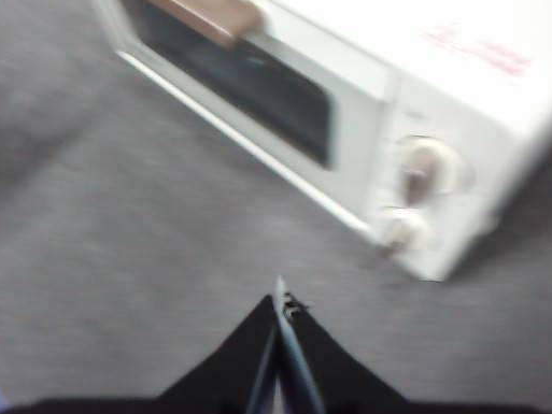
(1) Let me know the depth of pixel x=189, y=76. Report lengths in mm.
Solution: 419 mm
(2) From pixel x=170, y=254, how far is pixel x=435, y=376 in mm?
Solution: 221 mm
(3) Need the farther of pixel x=170, y=254 and pixel x=435, y=376 from the camera.
Solution: Pixel x=170, y=254
(4) Ranking pixel x=370, y=354 and pixel x=31, y=155 by distance from the camera, which comes out farther?
Solution: Pixel x=31, y=155
(5) Compute the norm of the vector from pixel x=370, y=354 to pixel x=189, y=76. Report lengths in mm.
Solution: 269 mm
